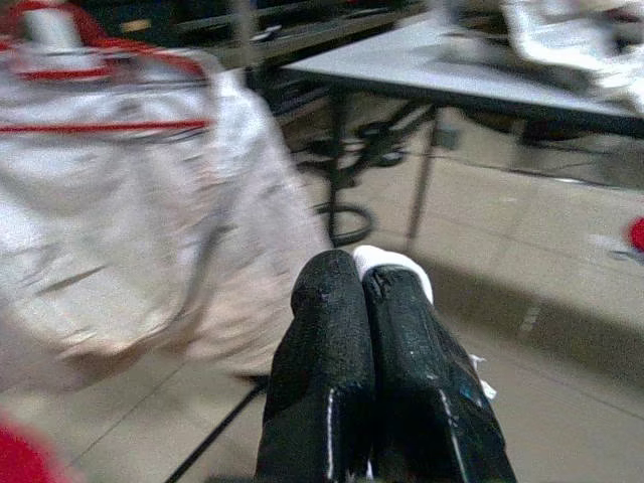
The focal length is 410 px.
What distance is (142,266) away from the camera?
0.467 m

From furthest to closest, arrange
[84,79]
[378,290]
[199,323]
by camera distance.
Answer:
[199,323] > [84,79] > [378,290]

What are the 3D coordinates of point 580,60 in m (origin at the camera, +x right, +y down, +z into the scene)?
(0.334, -0.239, 0.537)

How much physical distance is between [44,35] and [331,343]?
0.429 m

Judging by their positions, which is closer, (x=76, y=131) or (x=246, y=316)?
(x=76, y=131)

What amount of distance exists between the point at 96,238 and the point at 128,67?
7.34 inches

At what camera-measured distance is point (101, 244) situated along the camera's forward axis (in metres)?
0.450

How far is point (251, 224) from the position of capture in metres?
0.469

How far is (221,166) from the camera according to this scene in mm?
421

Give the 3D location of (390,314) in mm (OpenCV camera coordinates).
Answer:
(11, 12, 69)

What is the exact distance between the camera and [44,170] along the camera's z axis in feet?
1.331

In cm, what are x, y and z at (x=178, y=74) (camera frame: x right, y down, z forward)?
(-14.0, -15.9, 38.6)

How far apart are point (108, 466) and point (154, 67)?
82.7 centimetres

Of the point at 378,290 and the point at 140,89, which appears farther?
the point at 140,89

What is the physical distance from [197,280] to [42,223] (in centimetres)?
16.8

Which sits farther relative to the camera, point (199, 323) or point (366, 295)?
point (199, 323)

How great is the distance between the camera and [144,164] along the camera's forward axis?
417 millimetres

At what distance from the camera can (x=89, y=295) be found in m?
0.450

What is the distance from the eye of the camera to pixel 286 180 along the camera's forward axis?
17.84 inches

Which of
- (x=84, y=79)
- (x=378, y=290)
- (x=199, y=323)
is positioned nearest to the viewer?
(x=378, y=290)

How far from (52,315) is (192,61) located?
298 millimetres

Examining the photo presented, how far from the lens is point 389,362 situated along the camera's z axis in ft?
0.203

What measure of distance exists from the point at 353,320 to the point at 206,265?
1.430 ft
